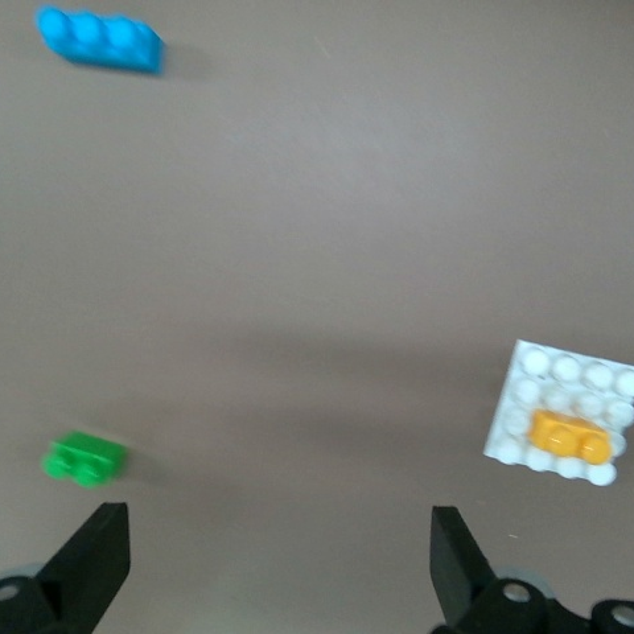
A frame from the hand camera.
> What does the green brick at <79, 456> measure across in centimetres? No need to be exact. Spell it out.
eight centimetres
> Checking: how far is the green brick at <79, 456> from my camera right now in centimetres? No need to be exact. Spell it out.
fifty-three centimetres
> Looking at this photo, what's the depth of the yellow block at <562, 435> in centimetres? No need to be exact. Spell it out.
forty-eight centimetres
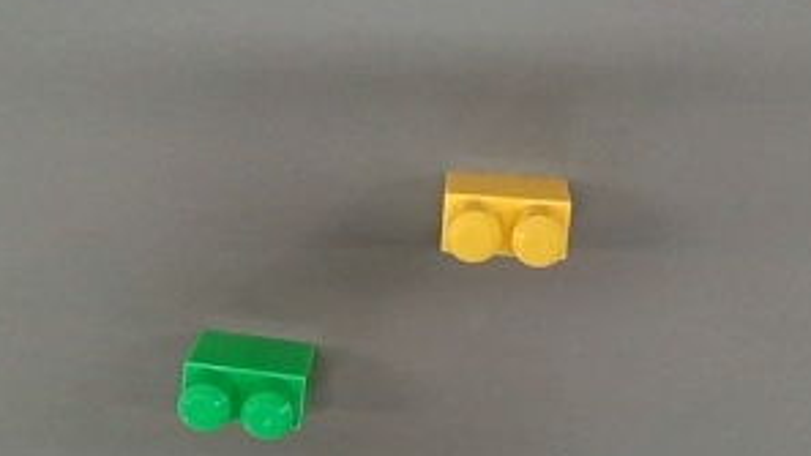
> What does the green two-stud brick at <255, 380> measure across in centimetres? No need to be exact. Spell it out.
six centimetres
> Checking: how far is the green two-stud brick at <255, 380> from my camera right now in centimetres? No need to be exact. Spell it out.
fifty-four centimetres
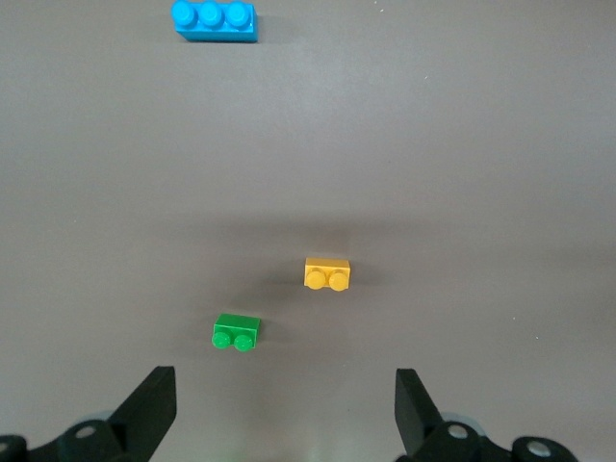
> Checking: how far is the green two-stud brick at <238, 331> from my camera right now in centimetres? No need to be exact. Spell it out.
fifty-four centimetres
